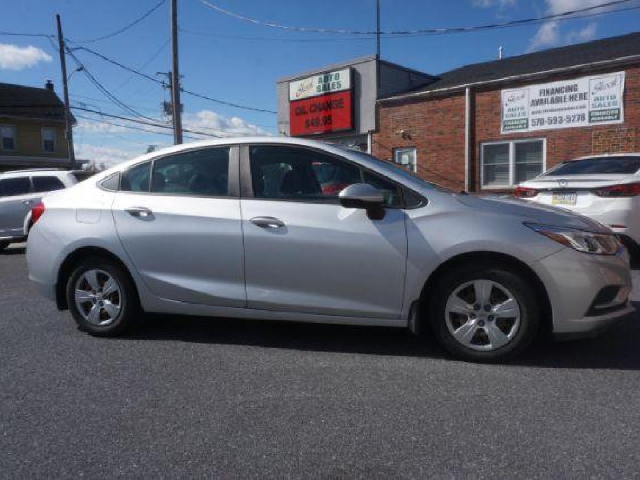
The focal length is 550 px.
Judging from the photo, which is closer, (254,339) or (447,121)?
(254,339)

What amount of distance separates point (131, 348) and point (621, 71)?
474 inches

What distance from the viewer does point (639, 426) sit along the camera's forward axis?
2.73 m

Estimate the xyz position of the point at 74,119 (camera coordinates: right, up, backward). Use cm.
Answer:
(-1571, 772, -3550)

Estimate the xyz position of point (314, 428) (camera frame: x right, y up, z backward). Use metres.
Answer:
(-0.03, -0.97, -2.82)

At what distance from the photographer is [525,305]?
138 inches

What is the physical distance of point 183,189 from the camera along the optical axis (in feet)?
14.1

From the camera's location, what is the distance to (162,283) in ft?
14.0

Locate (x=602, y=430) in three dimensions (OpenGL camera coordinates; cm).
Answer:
(141, -95, -270)

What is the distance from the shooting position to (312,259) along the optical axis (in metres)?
3.81

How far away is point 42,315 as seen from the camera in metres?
5.33

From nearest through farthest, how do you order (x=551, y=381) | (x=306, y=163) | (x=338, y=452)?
1. (x=338, y=452)
2. (x=551, y=381)
3. (x=306, y=163)

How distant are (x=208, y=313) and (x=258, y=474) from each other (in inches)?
76.6

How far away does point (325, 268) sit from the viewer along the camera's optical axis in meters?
3.79

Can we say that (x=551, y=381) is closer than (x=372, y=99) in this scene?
Yes

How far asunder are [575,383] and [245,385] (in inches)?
79.6

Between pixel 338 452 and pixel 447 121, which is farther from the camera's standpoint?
pixel 447 121

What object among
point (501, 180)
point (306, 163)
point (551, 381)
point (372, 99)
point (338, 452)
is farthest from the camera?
point (372, 99)

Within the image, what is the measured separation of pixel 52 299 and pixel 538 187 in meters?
5.64

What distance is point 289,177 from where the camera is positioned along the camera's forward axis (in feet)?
13.4

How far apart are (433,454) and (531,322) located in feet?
4.54

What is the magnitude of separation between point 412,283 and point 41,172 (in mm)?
10428

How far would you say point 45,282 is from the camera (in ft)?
15.1
